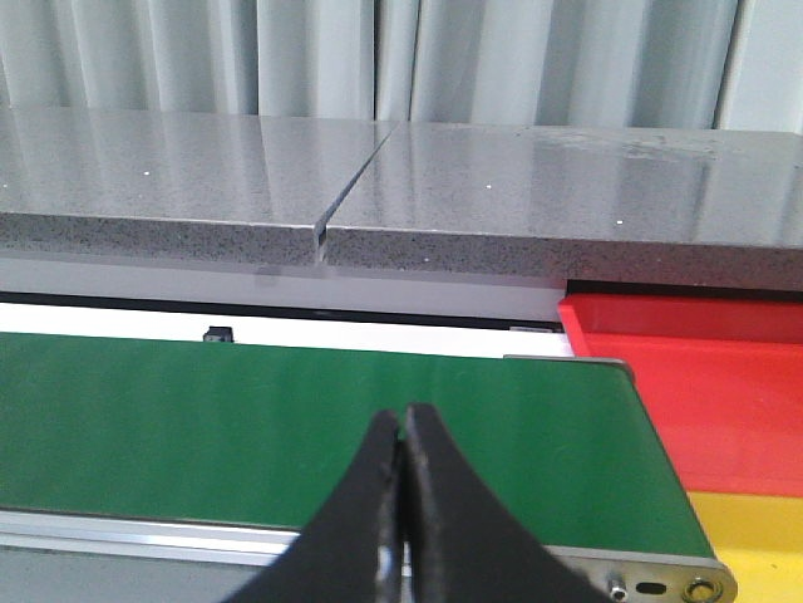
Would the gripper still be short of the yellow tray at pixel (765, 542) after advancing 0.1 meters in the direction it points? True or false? true
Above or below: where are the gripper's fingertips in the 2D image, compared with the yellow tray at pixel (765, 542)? above
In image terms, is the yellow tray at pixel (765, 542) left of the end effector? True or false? false
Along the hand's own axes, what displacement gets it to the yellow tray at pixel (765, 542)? right: 0.194 meters / down: 0.176 meters / forward: 0.170 meters
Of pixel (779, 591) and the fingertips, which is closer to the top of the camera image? the fingertips
